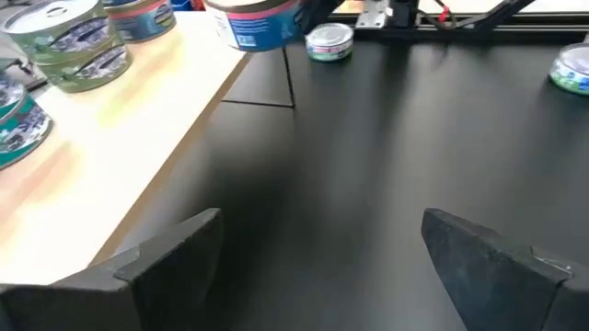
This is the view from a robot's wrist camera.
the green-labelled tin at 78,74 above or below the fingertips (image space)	above
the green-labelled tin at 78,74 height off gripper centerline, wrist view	up: 43 mm
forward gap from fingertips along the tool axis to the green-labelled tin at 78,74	205 mm
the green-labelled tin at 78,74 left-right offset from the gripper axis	left: 225 mm
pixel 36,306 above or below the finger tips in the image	below
